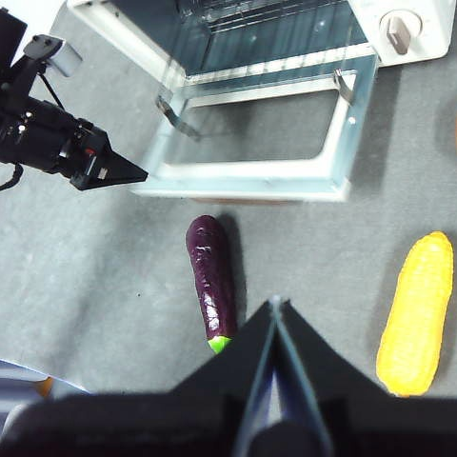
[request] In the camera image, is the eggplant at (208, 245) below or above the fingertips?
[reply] above
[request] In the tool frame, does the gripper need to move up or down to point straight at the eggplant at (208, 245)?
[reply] down
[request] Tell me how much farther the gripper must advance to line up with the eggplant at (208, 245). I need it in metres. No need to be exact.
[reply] 0.31 m
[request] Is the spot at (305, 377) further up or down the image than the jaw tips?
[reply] down
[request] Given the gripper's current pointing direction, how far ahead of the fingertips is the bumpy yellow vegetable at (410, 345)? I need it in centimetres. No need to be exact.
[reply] 15 cm
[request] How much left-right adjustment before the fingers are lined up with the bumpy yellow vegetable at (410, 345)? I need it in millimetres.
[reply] 98 mm right
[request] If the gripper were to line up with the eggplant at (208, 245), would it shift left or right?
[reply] left
